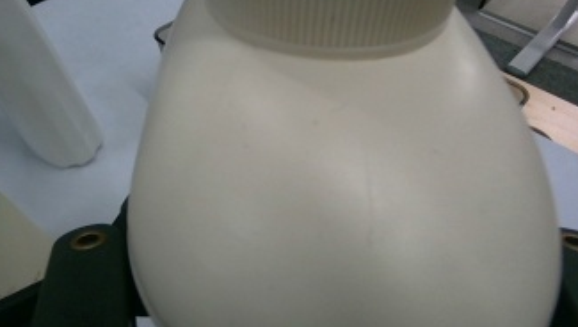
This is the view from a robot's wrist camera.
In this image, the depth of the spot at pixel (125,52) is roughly 16.4 in.
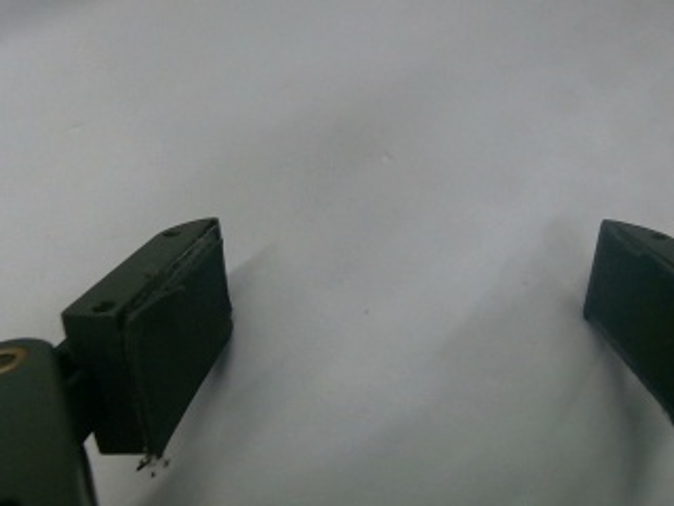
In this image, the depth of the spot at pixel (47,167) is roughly 4.9 in.
